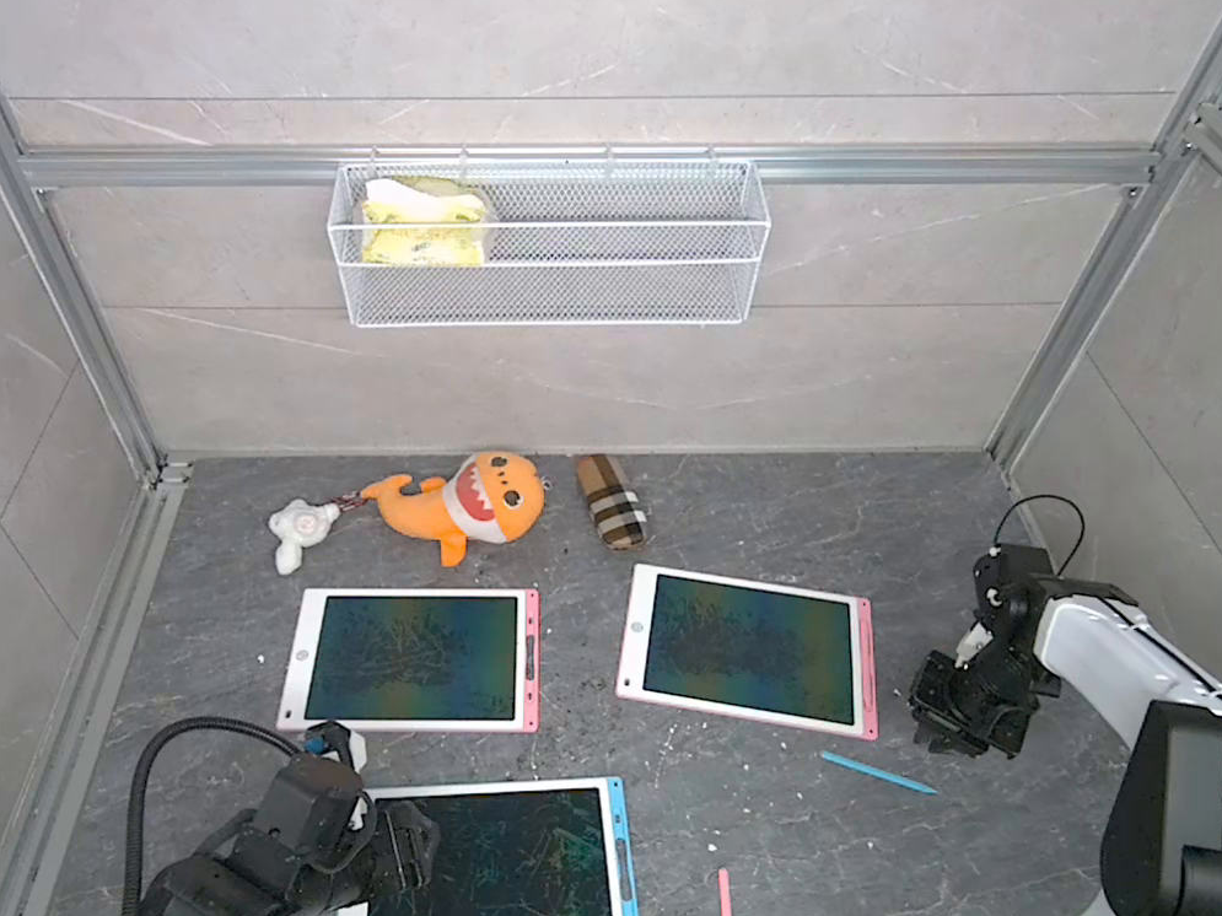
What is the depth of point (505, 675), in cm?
100.9
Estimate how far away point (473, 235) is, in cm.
89.0
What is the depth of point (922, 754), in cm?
95.0
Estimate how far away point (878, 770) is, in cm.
93.9
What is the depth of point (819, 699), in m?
0.991
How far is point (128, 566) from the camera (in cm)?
116.9
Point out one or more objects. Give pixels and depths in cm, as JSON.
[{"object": "orange shark plush toy", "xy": [495, 497], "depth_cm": 107.3}, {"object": "yellow white cloth in basket", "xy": [416, 222], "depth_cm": 88.6}, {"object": "white wire mesh basket", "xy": [466, 240], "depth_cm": 88.1}, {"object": "white small plush toy", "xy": [297, 524], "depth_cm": 109.9}]
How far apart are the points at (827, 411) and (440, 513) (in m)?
0.546
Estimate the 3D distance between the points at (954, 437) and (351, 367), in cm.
83.3
